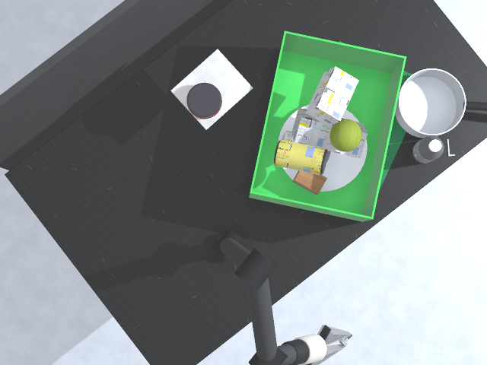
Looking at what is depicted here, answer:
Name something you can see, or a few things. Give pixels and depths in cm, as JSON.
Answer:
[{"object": "bottle", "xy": [428, 149], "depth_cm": 258.8}, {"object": "can", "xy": [300, 157], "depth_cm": 253.7}]

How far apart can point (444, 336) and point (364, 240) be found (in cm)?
39.9

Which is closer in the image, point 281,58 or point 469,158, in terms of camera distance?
point 281,58

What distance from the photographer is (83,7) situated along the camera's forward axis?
11.225ft

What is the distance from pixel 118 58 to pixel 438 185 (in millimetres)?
1239

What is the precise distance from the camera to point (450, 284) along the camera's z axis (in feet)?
11.04

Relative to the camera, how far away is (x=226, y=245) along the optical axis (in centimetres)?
241.4

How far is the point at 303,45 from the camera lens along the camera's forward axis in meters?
2.62

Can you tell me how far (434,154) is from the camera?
259.4cm

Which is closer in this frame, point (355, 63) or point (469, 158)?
point (355, 63)

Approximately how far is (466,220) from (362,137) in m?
0.94

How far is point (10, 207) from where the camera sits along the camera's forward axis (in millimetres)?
3378

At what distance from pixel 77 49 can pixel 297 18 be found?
0.68m

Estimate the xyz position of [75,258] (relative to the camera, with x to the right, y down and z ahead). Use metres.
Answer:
(-0.433, 0.197, 2.707)

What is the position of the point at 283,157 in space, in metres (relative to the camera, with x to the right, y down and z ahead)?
(0.097, -0.062, 2.545)

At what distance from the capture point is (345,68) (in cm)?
273.8

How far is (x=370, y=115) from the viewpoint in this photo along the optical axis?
2.73 meters

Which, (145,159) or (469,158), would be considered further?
(469,158)
